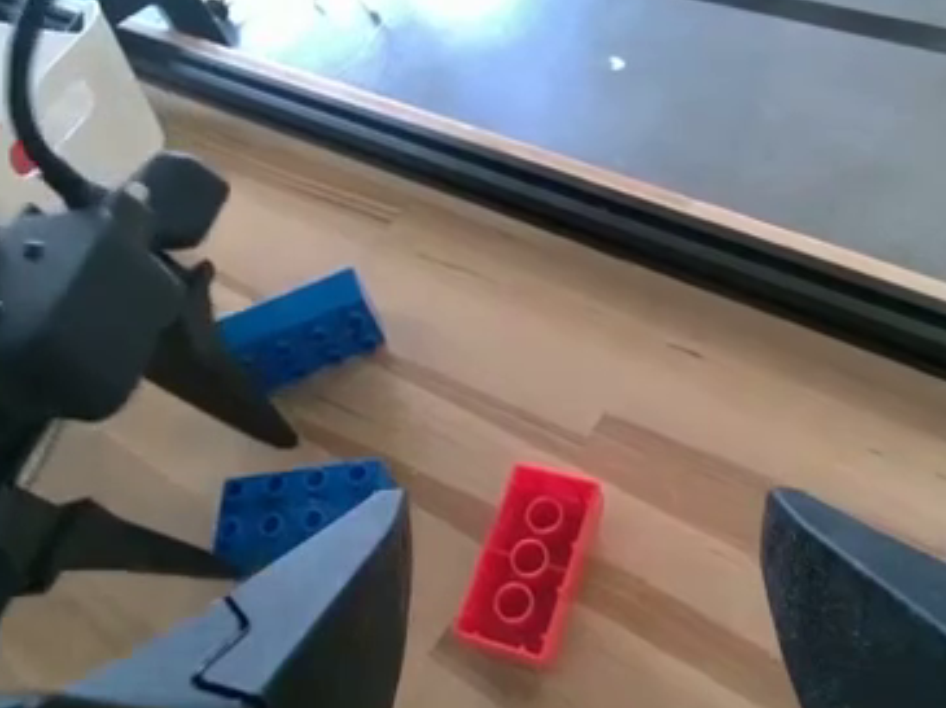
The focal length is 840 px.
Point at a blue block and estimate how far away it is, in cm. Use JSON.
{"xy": [301, 330], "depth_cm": 34.9}
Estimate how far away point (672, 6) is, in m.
1.897
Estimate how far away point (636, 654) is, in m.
0.284
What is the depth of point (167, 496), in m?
0.349
